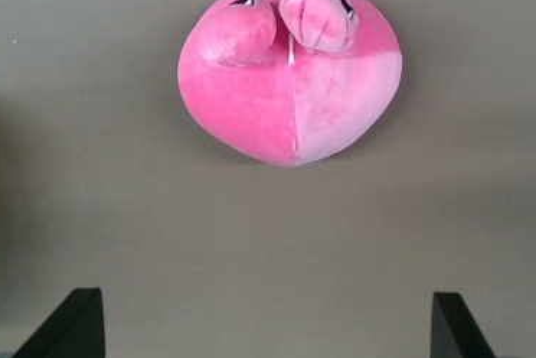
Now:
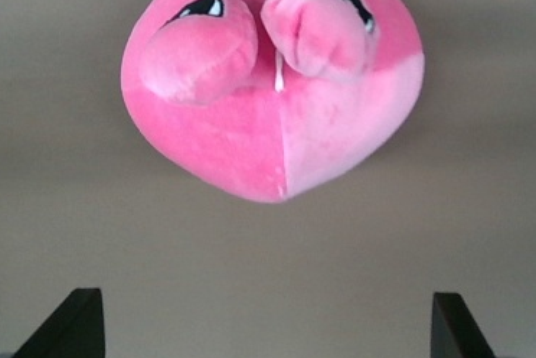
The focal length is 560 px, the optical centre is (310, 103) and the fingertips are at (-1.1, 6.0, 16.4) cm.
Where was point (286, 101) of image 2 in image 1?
[296, 72]
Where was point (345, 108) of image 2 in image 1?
[339, 81]
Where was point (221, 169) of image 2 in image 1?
[250, 129]
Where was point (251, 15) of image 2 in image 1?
[272, 8]
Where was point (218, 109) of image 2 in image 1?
[249, 81]
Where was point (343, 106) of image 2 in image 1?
[337, 79]
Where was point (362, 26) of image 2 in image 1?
[344, 12]
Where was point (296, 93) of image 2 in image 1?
[303, 65]
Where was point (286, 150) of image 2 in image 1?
[296, 108]
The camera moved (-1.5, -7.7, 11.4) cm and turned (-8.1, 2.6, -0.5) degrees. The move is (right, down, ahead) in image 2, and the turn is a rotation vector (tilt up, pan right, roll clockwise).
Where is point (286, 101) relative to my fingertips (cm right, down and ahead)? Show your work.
In image 1: (296, 72)
Lens distortion: small
With the camera's turn undone = (296, 72) rotated by (8.1, -2.6, 0.5) degrees = (271, -9)
Disparity in y = -9 - 101 = -110 px
Pixels from centre = -9 - 103 = -112 px
Depth = (focal length * move down - pixels from centre * move ahead) / disparity = (560 * (-7.7) - (-112) * 11.4) / (-110) = (-4312 - (-1276.8)) / (-110) = -3035.2 / (-110) = 27.6 cm
Right of the camera = (x - centre x) * depth / focal length = (286 - 310) * 27.6 / 560 = -1.2 cm
Down from the camera = (y - centre y) * depth / focal length = (101 - 103) * 27.6 / 560 = -0.1 cm
From the fingertips = (right, down, depth) - fingertips = (-1.2, -0.1, 27.6) - (-1.1, 6.0, 16.4) = (-0.1, -6.1, 11.2) cm
Would closing now pinch that exact spot? no
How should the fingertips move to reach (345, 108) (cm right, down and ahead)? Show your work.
In image 1: (339, 81)
Lens distortion: small
With the camera's turn undone = (339, 81) rotated by (8.1, -2.6, 0.5) degrees = (314, 1)
Disparity in y = 1 - 108 = -107 px
Pixels from centre = 1 - 103 = -102 px
Depth = (focal length * move down - pixels from centre * move ahead) / disparity = (560 * (-7.7) - (-102) * 11.4) / (-107) = (-4312 - (-1162.8)) / (-107) = -3149.2 / (-107) = 29.4 cm
Right of the camera = (x - centre x) * depth / focal length = (345 - 310) * 29.4 / 560 = 1.8 cm
Down from the camera = (y - centre y) * depth / focal length = (108 - 103) * 29.4 / 560 = 0.3 cm
From the fingertips = (right, down, depth) - fingertips = (1.8, 0.3, 29.4) - (-1.1, 6.0, 16.4) = (2.9, -5.7, 13.0) cm
Would closing now pinch that exact spot? no
